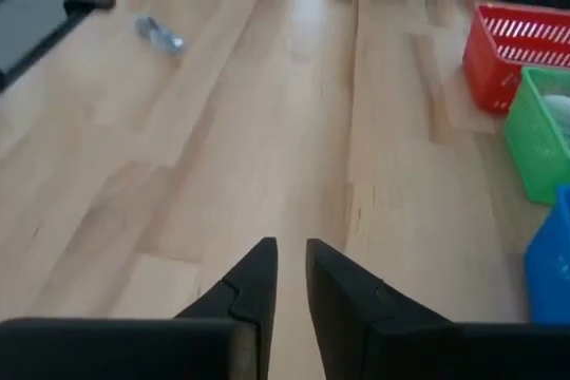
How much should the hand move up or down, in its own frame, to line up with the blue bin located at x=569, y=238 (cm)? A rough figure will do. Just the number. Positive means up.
-3
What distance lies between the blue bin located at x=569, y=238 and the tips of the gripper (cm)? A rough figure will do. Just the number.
16
